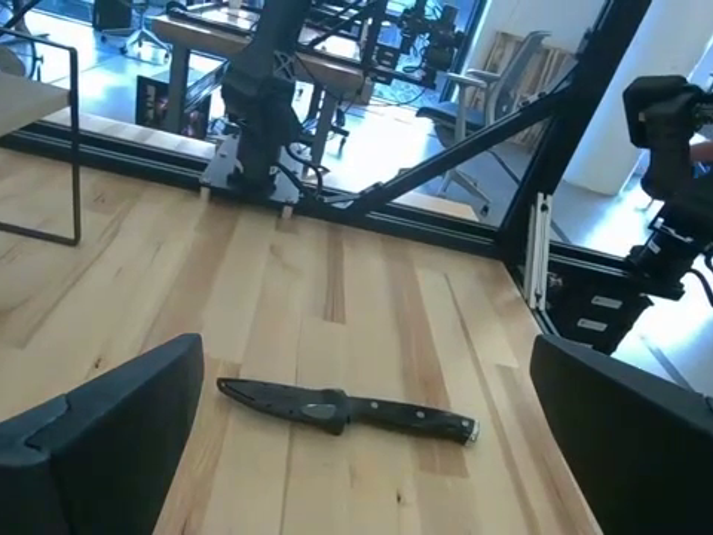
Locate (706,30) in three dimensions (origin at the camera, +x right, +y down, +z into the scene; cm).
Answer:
(243.0, -165.0, 346.5)

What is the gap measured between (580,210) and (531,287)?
3179mm

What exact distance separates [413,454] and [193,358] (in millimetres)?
289

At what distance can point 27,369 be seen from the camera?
318mm

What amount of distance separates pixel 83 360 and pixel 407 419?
0.242 metres

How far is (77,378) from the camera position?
0.324m

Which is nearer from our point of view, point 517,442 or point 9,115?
point 9,115

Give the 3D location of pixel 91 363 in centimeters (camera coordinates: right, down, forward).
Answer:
(-19.3, 7.0, 33.8)

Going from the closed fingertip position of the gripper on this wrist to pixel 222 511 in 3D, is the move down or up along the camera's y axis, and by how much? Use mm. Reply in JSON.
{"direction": "down", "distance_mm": 123}

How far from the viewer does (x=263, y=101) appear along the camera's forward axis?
1.827ft

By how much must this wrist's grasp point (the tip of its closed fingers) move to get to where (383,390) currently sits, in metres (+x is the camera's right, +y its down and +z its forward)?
(0.018, 0.081, 0.291)

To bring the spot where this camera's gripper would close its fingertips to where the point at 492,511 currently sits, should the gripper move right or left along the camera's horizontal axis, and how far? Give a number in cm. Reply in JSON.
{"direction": "right", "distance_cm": 8.7}

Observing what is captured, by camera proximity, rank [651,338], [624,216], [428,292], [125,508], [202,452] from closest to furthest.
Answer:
[125,508] < [202,452] < [428,292] < [651,338] < [624,216]

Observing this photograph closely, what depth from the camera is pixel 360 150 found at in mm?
3131

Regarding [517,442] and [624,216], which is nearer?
[517,442]

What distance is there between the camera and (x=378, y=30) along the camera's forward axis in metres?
1.985

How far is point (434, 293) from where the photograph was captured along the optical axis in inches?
22.00

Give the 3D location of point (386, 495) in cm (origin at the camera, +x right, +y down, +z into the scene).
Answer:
(2.0, 15.0, 31.6)

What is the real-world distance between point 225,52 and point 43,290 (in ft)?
4.772

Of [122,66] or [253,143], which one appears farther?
[122,66]

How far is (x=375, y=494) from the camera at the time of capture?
0.314m

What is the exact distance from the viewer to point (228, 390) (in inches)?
13.35

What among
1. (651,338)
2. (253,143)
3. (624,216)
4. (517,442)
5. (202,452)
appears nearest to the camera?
(202,452)

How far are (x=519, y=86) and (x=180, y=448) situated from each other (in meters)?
3.270

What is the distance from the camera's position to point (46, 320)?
360 millimetres

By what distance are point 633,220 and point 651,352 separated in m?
1.579

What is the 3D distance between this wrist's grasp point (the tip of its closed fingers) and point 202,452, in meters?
0.241
